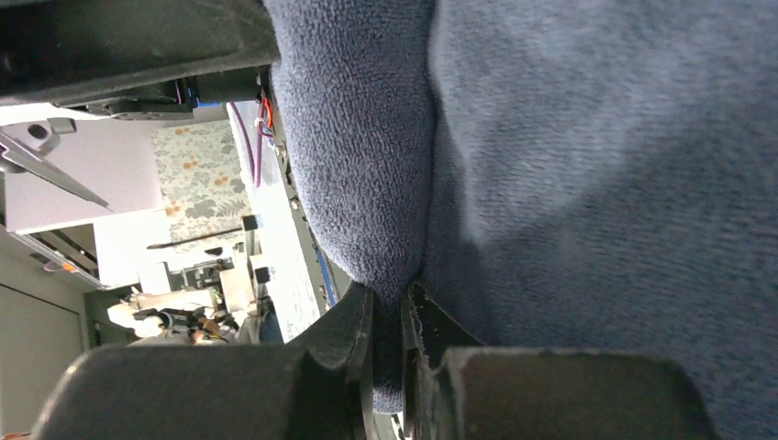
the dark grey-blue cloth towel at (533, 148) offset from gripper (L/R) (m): 0.03 to the right
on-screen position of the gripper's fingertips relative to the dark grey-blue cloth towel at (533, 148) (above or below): below
